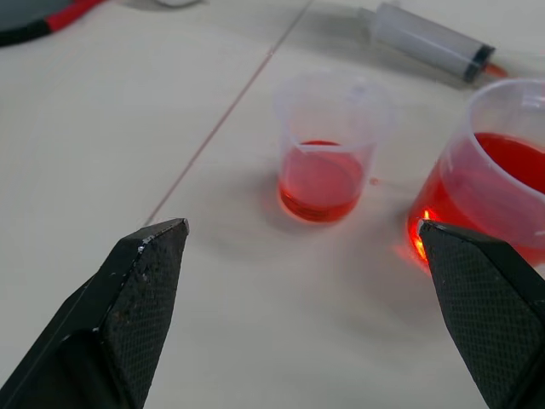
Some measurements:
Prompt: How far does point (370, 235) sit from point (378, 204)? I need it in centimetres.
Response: roughly 2.9 centimetres

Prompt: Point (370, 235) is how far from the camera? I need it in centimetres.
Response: roughly 25.2 centimetres

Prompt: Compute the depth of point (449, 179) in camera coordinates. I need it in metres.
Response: roughly 0.185 metres

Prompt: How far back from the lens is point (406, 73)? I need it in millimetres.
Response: roughly 360 millimetres

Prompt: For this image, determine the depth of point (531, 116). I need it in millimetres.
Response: roughly 198 millimetres

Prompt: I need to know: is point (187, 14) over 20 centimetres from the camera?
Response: yes

